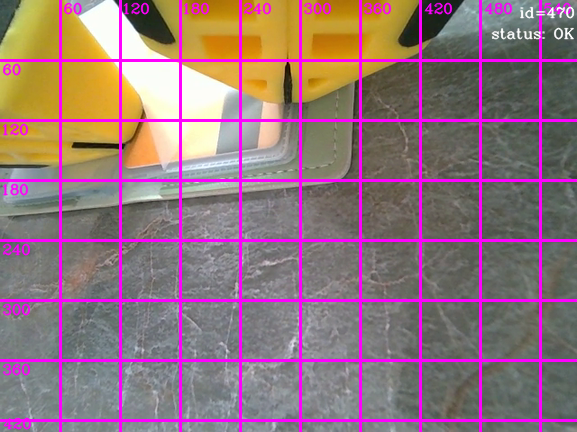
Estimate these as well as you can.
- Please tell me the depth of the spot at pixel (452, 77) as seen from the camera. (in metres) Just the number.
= 0.080
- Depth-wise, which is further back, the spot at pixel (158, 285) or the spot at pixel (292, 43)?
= spot at pixel (158, 285)
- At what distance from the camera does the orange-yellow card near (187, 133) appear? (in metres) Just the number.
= 0.106
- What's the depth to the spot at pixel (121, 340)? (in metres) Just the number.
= 0.096
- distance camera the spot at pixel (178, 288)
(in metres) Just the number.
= 0.094
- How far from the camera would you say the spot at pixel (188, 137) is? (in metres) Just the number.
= 0.105
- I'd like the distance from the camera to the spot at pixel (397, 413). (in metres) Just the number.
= 0.061
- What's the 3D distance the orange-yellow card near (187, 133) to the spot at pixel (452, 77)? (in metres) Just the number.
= 0.073
